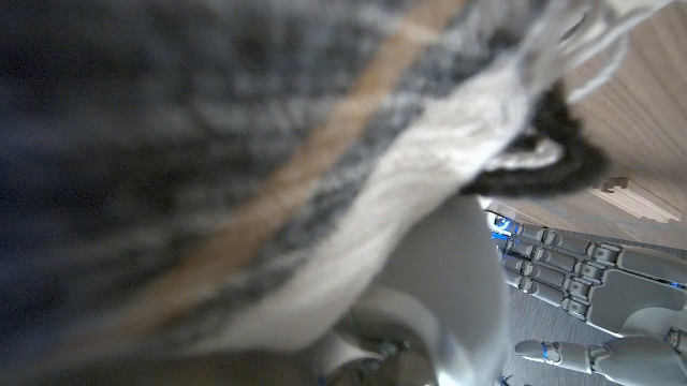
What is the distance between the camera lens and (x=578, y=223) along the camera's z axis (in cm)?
51.2

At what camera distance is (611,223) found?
434 mm
